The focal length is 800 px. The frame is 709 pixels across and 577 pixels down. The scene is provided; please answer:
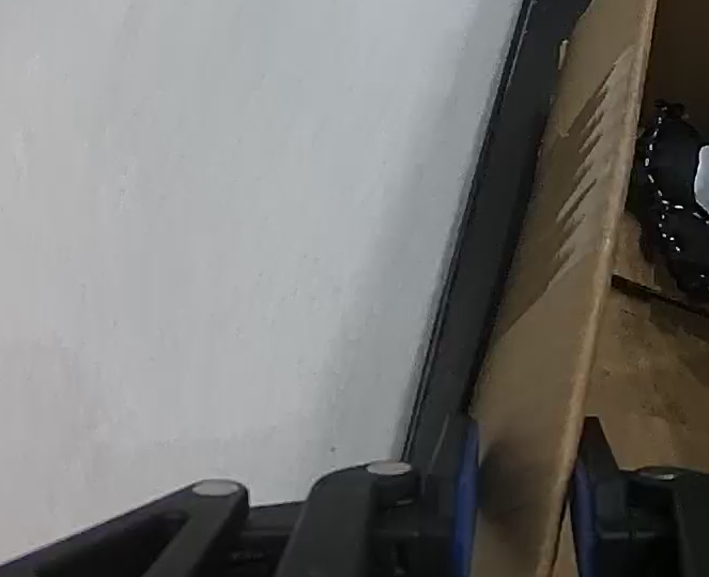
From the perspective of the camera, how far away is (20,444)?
19.7 centimetres

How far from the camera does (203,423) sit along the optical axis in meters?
0.205

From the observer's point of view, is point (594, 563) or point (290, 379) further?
point (290, 379)

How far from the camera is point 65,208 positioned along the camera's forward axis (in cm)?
22.9

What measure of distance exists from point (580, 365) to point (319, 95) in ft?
0.540

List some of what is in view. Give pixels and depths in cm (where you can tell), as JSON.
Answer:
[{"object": "cardboard box", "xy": [589, 217], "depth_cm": 13.8}, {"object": "black tray", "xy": [476, 217]}, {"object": "white tabletop", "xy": [54, 14], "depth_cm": 26.4}]

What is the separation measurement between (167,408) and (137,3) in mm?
149

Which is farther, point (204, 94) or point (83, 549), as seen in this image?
point (204, 94)

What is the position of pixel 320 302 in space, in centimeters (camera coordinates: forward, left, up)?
(22.4, 1.0, -0.4)

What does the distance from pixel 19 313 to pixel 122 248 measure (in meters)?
0.036

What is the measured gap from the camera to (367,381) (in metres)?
0.214

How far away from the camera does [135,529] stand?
90mm

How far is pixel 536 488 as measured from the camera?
11.7cm

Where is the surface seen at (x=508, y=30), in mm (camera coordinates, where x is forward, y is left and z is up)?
(281, -55, 95)

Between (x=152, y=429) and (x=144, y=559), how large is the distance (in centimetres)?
11.7

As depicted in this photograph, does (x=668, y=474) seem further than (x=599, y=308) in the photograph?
No

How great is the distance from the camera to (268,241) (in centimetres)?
23.1

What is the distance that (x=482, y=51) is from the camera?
27.5cm
